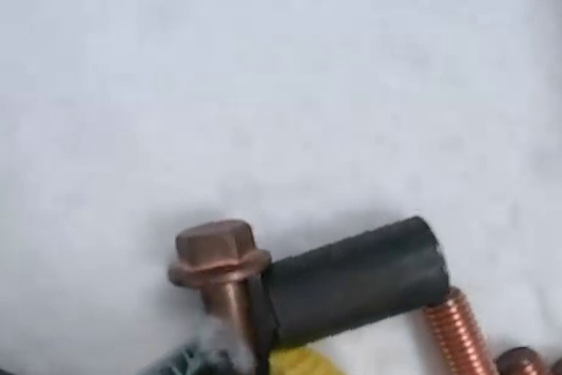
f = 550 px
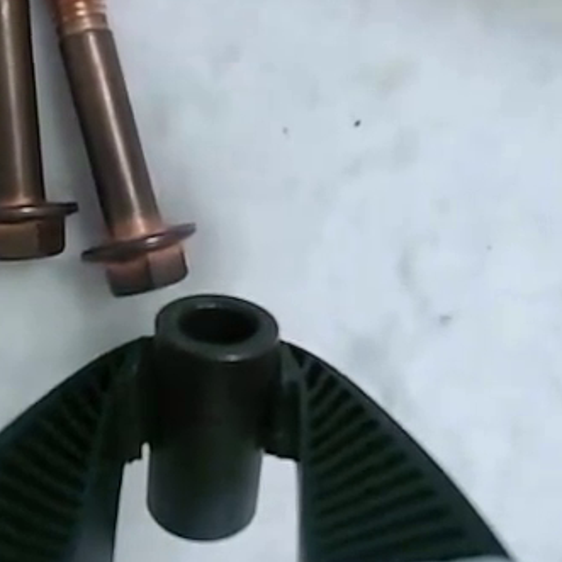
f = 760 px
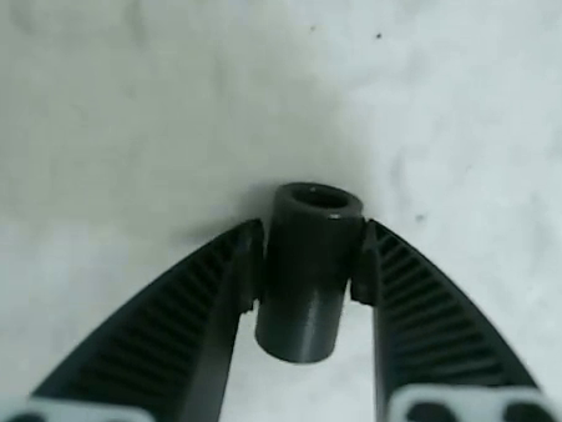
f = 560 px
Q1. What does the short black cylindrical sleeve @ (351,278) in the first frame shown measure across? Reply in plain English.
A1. Best guess: 1.8 cm.

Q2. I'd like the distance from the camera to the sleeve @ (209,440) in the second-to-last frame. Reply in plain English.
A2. Looks like 11.7 cm.

